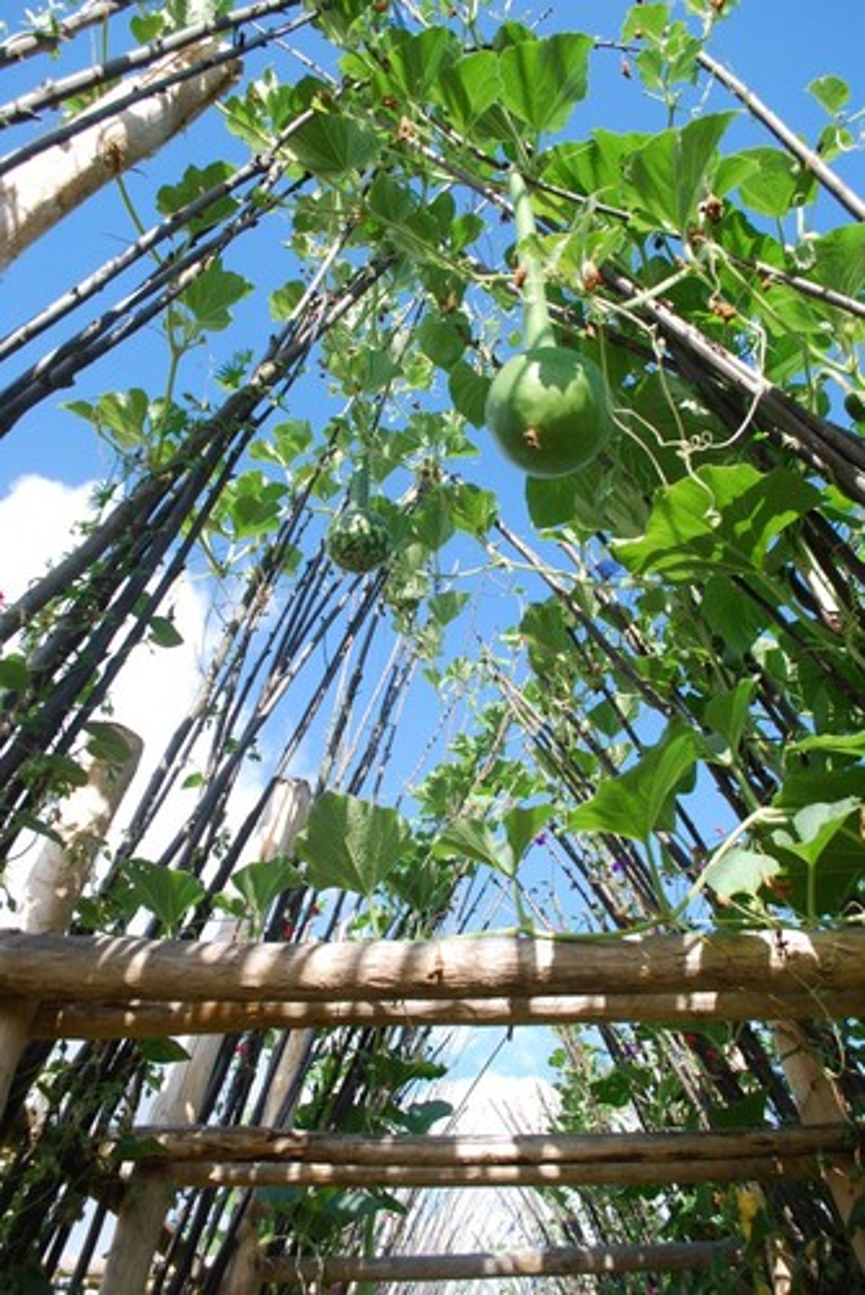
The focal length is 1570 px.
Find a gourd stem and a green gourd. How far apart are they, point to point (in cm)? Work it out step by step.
Gourd stem: pixel (532, 270), depth: about 164.8 cm
Green gourd: pixel (545, 382), depth: about 155.6 cm
Offset in the image plane: about 13.2 cm
Depth offset = 164.8 - 155.6 = 9.2 cm
Straight-line distance = sqrt(offset in the image plane^2 + depth offset^2) = sqrt(13.2^2 + 9.2^2) = 16.1 cm
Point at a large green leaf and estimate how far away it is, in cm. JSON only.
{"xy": [718, 521], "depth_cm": 181.2}
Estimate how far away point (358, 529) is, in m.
2.672
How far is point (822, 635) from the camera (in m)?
1.928
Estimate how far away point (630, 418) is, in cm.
210.0
